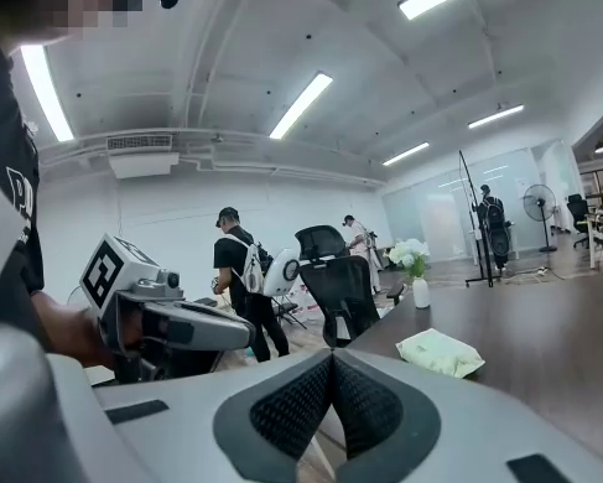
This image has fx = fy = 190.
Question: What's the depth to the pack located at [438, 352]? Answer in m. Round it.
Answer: ~0.3m

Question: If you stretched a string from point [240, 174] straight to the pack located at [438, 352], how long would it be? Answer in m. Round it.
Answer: ~4.0m

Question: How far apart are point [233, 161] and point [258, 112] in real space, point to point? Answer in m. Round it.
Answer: ~1.0m

